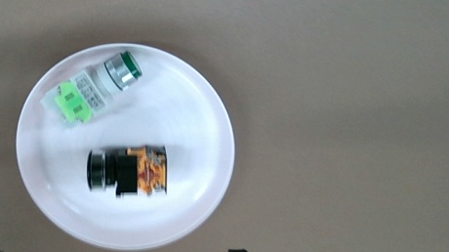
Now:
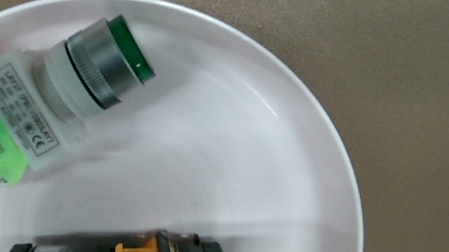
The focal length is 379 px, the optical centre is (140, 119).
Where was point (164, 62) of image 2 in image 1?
[147, 67]
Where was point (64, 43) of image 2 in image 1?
[104, 63]
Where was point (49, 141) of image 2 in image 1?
[100, 104]
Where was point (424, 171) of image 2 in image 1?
[269, 112]
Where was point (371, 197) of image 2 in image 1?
[246, 125]
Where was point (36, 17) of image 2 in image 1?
[91, 52]
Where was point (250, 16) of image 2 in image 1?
[184, 45]
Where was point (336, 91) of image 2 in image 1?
[225, 77]
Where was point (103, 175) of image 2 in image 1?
[122, 119]
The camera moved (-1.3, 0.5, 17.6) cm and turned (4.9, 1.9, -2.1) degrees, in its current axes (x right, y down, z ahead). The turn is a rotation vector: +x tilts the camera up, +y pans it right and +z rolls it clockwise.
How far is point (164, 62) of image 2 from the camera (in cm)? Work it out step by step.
In image 1: (147, 67)
Lens distortion: small
Corrected for the turn = (147, 67) rotated by (-4.9, -1.9, 2.1) degrees = (136, 100)
Parallax in y = 100 - 62 = 38 px
Pixels from centre = 100 - 119 = -19 px
Depth = (focal length * move down - pixels from centre * move ahead) / parallax = (379 * 0.5 - (-19) * 17.6) / 38 = (189.5 - (-334.4)) / 38 = 523.9 / 38 = 13.8 cm
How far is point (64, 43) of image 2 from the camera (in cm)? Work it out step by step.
In image 1: (104, 63)
Lens distortion: small
Corrected for the turn = (104, 63) rotated by (-4.9, -1.9, 2.1) degrees = (93, 94)
Parallax in y = 94 - 43 = 51 px
Pixels from centre = 94 - 119 = -25 px
Depth = (focal length * move down - pixels from centre * move ahead) / parallax = (379 * 0.5 - (-25) * 17.6) / 51 = (189.5 - (-440)) / 51 = 629.5 / 51 = 12.3 cm
